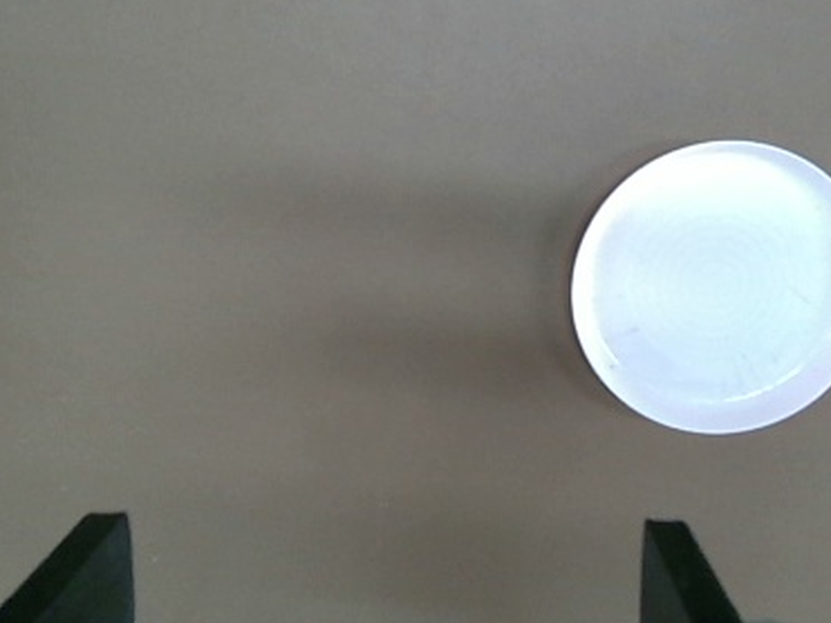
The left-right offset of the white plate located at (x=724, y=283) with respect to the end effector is 18cm to the right.
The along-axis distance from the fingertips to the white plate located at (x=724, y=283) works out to 38cm.
